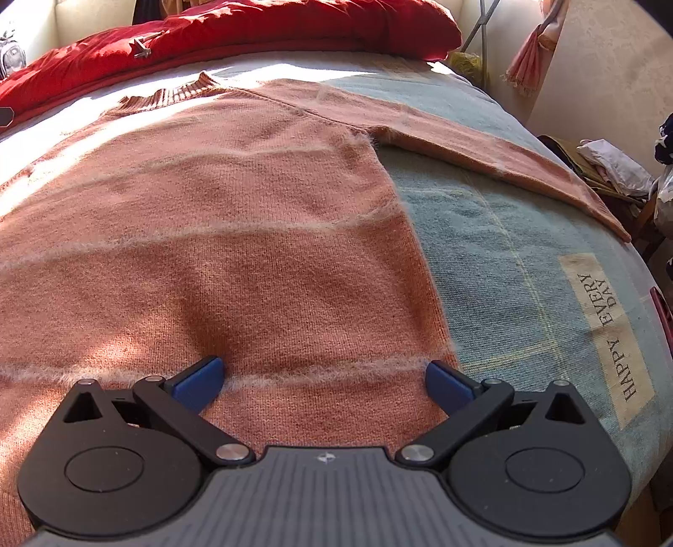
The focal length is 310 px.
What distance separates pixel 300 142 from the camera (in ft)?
0.795

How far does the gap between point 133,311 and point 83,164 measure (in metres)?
0.214

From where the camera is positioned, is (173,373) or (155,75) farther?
(155,75)

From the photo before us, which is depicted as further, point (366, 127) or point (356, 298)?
point (366, 127)

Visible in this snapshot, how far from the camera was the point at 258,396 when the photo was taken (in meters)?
0.126

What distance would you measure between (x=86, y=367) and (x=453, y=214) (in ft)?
0.856

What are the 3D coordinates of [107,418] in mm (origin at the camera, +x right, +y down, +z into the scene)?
(-54, 32, 59)

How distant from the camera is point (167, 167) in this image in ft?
0.697

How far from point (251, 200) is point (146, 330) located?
10.4 cm

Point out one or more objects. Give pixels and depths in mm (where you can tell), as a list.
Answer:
- label (609,332)
- bed cover (525,261): 206 mm
- red quilt (252,30): 482 mm
- sweater (219,252): 168 mm

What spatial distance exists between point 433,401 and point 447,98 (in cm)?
50.0

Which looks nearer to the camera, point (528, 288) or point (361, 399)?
point (361, 399)

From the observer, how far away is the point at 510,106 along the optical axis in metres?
1.411

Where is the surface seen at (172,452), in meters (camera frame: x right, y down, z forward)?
(-0.031, 0.033, 0.052)

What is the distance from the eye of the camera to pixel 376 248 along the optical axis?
0.592ft

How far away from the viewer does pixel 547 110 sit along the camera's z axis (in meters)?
1.113

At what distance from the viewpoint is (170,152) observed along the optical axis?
0.226m

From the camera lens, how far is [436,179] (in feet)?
0.823
